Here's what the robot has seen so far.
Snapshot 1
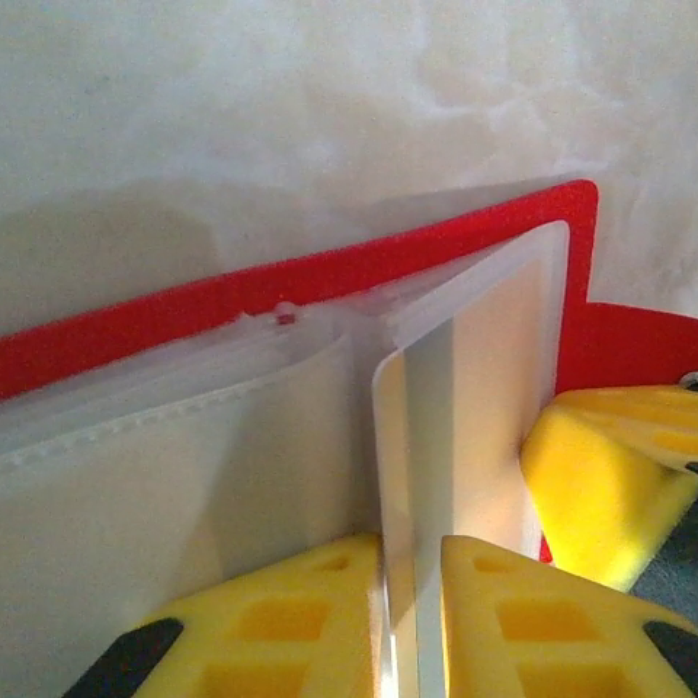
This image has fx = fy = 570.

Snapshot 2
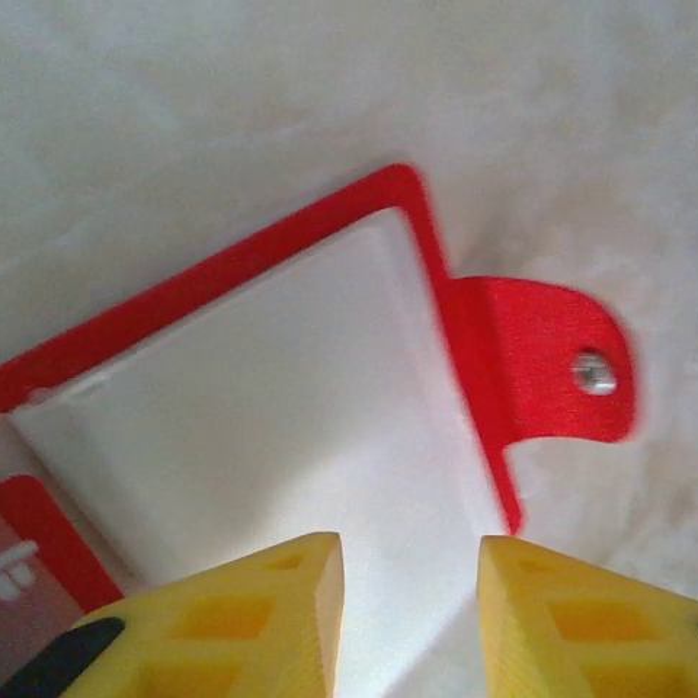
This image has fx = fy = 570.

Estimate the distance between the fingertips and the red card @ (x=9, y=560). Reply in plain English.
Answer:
Measured at the fingertips, my distance to the red card @ (x=9, y=560) is 2.3 in.
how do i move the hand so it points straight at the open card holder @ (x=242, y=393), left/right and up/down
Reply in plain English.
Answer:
The planar move that aligns the end effector with the open card holder @ (x=242, y=393) is 1.2 in to the left and 0.8 in up.
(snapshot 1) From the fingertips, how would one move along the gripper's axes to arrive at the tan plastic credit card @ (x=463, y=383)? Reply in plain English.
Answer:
The move that takes the tool tip to the tan plastic credit card @ (x=463, y=383), in its own frame, is 0.4 in to the right, 0.9 in up and 0.8 in forward.
